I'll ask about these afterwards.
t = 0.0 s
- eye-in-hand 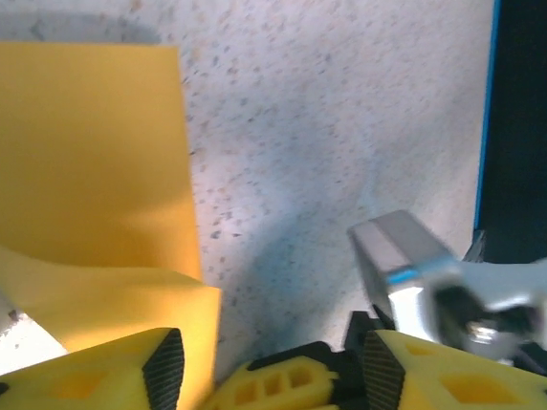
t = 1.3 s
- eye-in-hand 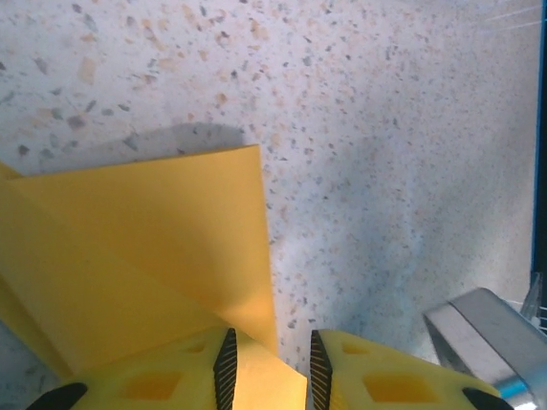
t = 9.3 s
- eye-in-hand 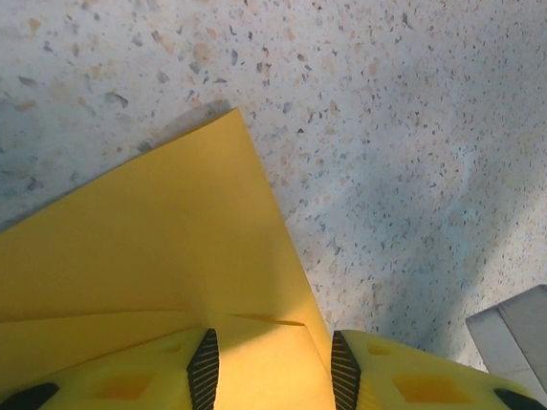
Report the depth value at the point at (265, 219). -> 4.0 inches
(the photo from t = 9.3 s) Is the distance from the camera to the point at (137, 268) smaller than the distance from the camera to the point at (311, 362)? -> yep
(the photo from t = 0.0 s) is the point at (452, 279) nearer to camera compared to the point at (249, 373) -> yep
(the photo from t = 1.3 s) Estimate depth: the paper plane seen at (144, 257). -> 3.3 inches
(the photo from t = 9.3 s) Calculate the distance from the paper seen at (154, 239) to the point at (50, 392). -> 1.3 inches
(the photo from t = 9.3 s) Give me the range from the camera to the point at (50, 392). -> 2.4 inches
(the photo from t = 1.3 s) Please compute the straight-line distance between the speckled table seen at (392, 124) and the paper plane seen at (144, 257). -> 5.6 inches
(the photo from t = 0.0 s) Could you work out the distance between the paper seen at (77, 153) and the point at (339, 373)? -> 4.9 inches
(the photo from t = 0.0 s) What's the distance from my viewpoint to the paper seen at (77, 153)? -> 4.0 inches
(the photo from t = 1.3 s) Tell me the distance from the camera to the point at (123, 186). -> 3.2 inches
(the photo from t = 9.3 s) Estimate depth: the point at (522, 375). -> 3.3 inches
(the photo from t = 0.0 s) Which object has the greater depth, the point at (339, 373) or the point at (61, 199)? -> the point at (339, 373)
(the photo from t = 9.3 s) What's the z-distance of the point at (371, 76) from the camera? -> 5.0 inches
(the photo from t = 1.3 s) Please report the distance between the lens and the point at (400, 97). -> 7.4 inches
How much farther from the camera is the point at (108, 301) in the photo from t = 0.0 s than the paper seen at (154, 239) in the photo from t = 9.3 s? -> 1.2 inches
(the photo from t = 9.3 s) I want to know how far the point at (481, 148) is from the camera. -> 7.5 inches
